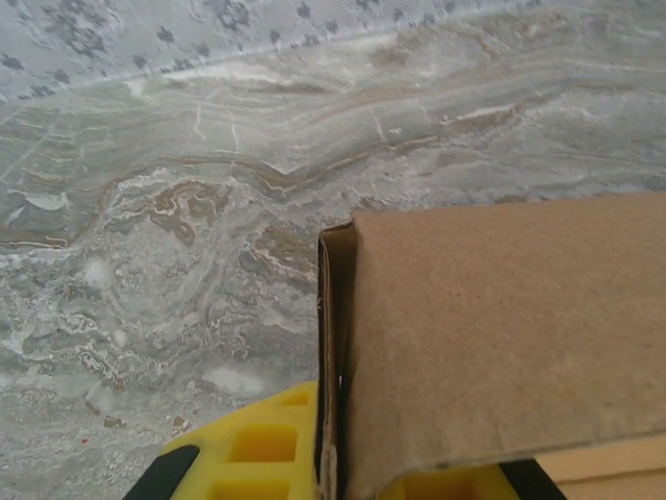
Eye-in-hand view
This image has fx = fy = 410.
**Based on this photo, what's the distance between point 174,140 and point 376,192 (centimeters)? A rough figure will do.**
About 15 cm.

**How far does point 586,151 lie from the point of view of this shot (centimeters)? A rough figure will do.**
Depth: 30 cm.

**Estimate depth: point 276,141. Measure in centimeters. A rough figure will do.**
The depth is 30 cm.

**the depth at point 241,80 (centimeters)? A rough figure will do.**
Somewhere near 33 cm.

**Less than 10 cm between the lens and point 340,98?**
No

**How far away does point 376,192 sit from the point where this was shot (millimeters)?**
The camera is 279 mm from point 376,192.

